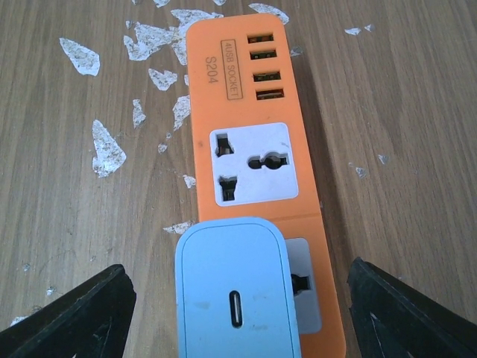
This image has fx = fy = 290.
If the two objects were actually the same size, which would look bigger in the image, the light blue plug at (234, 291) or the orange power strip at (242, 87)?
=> the light blue plug
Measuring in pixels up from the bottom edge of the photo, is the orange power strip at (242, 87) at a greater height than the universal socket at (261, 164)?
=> yes
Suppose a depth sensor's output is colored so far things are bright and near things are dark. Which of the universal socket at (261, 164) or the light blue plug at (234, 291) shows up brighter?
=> the universal socket
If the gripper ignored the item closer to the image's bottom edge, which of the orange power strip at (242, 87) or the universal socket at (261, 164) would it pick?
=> the orange power strip
